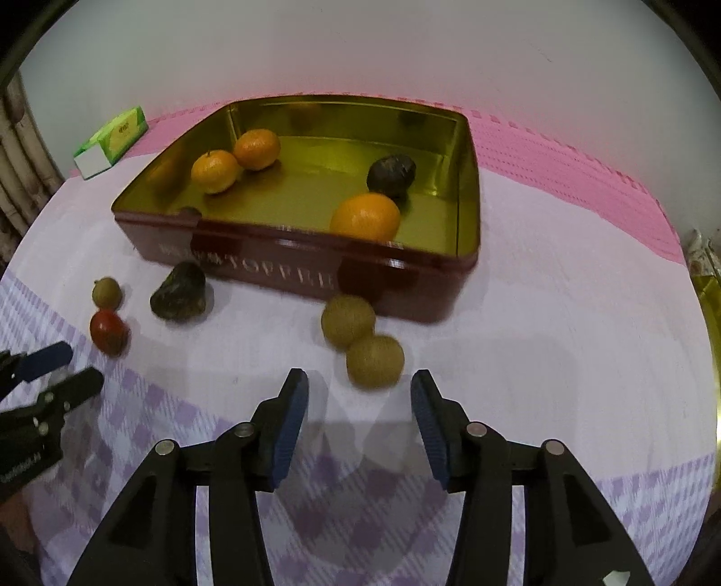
Prompt: which one closer to camera, the point at x=316, y=459 or the point at x=539, y=273?
Response: the point at x=316, y=459

Prompt: What's the camera depth reading for the point at x=229, y=472?
Response: 2 in

Prompt: how far is the point at x=341, y=314 from the point at x=192, y=280 in real life
Response: 3 in

Prompt: Quick one: how much further out is the point at x=192, y=280 than the point at x=334, y=499?
Response: 1 in

Prompt: At what distance from the camera does the point at x=220, y=151 appear?
Response: 7 in

Prompt: The point at x=341, y=314 — depth?
Response: 5 in

Prompt: Measure the point at x=220, y=151 to the point at x=334, y=499, straight line.
Response: 10 in

